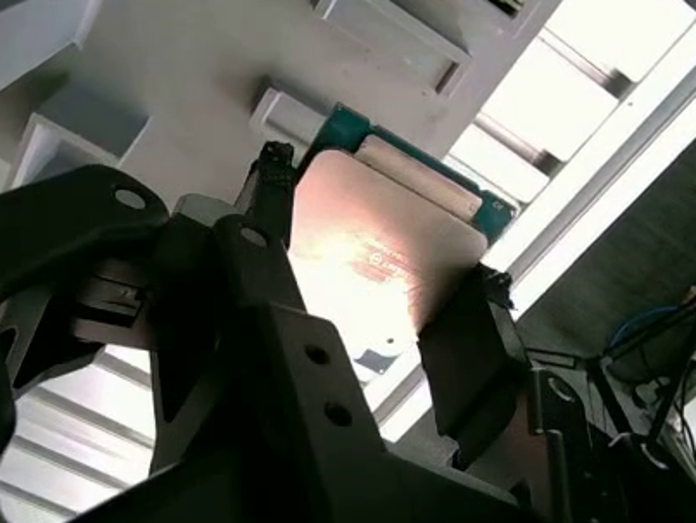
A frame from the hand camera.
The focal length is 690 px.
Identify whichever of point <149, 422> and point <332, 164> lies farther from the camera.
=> point <149, 422>
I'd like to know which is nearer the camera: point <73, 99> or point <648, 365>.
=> point <73, 99>
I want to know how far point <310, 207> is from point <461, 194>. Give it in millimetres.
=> approximately 31 mm
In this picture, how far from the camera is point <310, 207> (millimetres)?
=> approximately 140 mm
